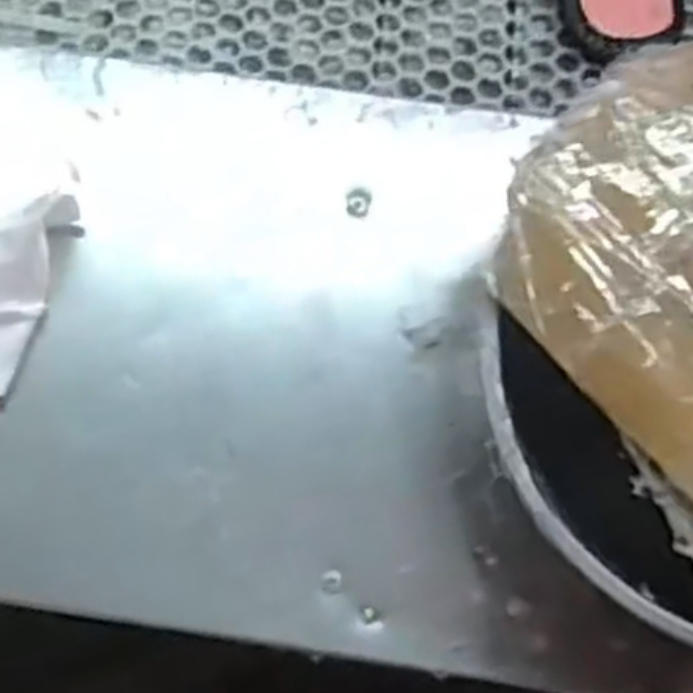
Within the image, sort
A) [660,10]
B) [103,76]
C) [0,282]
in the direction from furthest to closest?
[660,10]
[103,76]
[0,282]

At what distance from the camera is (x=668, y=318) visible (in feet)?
1.33

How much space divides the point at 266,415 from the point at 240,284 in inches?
2.25

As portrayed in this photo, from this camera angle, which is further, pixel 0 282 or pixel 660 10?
pixel 660 10

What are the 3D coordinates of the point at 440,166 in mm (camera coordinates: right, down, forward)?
(41, -80, 491)

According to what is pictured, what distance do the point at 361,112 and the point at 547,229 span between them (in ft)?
0.40

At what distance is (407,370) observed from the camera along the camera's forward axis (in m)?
0.47

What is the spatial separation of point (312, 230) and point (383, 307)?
1.80 inches

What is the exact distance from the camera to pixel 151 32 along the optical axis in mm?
528

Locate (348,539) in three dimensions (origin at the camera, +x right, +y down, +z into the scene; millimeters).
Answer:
(0, 75, 446)

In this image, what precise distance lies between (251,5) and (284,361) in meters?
0.19

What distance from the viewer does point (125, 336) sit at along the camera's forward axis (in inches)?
17.96

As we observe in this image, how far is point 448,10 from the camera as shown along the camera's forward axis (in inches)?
21.63

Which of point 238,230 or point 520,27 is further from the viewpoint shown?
point 520,27

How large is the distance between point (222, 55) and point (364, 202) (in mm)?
113

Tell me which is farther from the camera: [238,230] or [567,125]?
[238,230]

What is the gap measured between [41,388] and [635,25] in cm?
32.8

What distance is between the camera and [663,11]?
54.2 cm

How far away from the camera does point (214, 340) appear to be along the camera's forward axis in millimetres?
458

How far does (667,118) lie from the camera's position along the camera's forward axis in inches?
16.85

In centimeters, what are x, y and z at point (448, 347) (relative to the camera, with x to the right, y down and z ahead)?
(4.2, 0.0, 47.4)

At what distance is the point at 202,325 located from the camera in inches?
18.12

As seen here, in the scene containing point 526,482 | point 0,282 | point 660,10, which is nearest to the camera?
point 526,482
